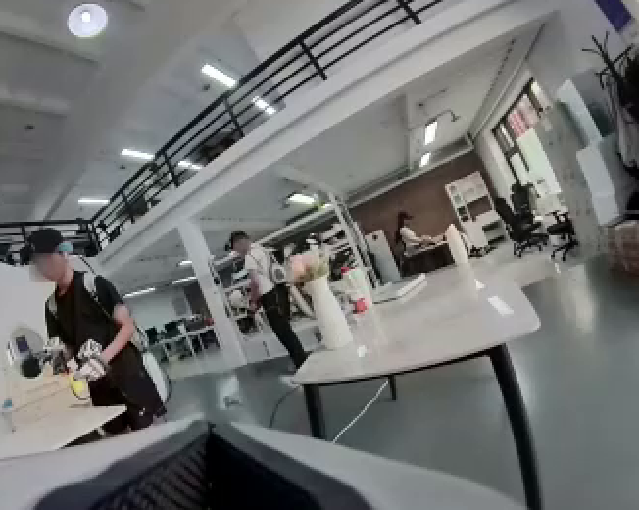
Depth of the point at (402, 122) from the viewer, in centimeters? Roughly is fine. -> 507 centimeters
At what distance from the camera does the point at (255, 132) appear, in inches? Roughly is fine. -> 141 inches
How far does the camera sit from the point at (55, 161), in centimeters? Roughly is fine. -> 509 centimeters
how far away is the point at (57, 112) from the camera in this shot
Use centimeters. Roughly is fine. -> 434 centimeters
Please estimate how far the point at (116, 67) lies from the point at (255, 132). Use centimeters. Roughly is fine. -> 362 centimeters
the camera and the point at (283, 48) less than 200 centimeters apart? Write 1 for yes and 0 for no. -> 0
